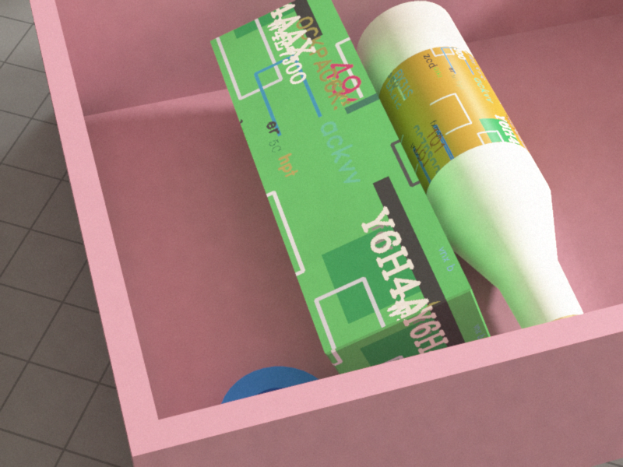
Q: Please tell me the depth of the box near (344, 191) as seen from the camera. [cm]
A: 50.7
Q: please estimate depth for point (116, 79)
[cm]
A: 63.4
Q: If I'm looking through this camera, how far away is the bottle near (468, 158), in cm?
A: 55.6
